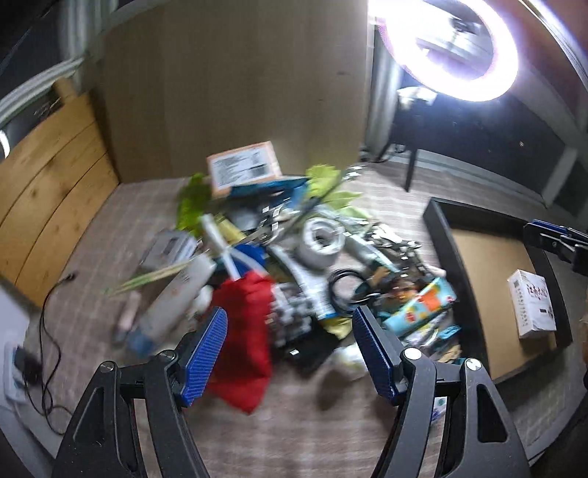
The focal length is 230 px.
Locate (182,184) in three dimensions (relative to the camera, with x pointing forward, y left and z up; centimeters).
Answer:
(38.5, 21.1, 12.3)

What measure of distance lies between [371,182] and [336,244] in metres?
0.204

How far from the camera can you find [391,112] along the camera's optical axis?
376 mm

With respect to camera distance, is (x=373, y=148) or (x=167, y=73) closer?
(x=167, y=73)

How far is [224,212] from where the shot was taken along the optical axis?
1.053 ft

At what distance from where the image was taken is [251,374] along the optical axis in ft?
0.463

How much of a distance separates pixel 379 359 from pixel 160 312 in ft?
0.704

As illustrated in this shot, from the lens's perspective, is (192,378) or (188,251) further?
(188,251)

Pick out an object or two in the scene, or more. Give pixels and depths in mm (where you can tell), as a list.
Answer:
- black-rimmed container (459, 279): 230 mm
- red bag (244, 331)
- white box (532, 303)

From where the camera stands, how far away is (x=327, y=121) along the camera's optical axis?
33.8cm

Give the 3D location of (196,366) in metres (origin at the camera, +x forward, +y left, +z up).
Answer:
(0.071, 0.036, -0.045)

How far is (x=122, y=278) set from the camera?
0.255 meters

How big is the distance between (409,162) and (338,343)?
36.2cm

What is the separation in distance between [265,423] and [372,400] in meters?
0.109

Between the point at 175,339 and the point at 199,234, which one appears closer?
the point at 175,339

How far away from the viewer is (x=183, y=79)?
24.2 centimetres

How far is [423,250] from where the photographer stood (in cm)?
30.7

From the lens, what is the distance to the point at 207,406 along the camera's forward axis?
0.560ft
